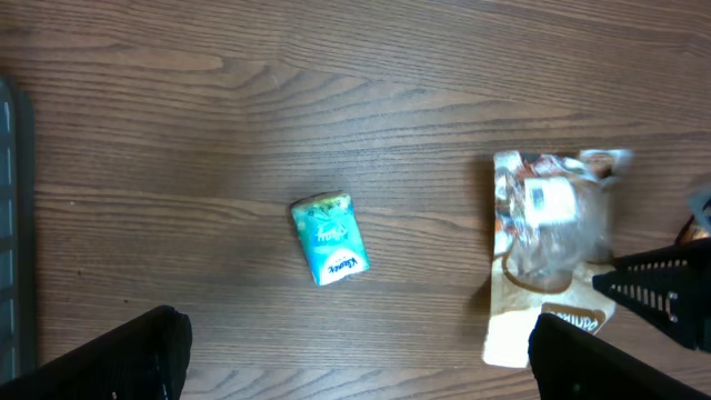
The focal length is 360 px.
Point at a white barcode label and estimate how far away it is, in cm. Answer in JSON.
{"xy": [551, 206], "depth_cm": 34.3}
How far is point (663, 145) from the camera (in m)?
0.400
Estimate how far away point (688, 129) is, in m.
0.403
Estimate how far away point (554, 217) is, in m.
0.346
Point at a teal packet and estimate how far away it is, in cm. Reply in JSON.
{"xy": [324, 218], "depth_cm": 31.0}
